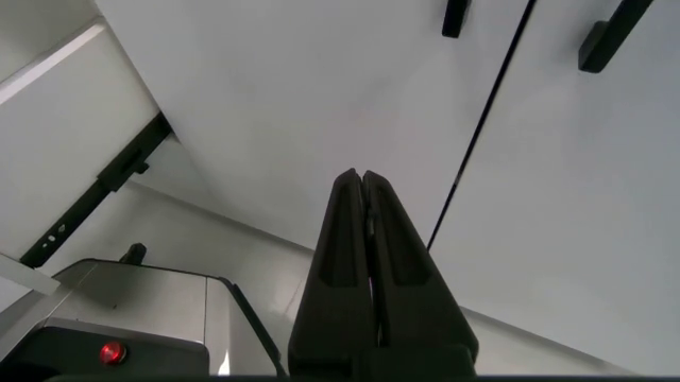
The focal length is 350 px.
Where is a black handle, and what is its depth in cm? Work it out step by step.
Position in the image: (608, 35)
Edges: (598, 21), (624, 41)
Apparent span = sqrt((624 - 598)**2 + (41 - 21)**2) = 33 px
Real span ~ 1.6 cm
Depth = focal length * real span / apparent span = 350 * 1.6 / 33 = 17.0 cm
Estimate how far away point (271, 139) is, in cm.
37.4
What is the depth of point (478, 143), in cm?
26.2
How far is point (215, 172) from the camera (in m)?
0.503
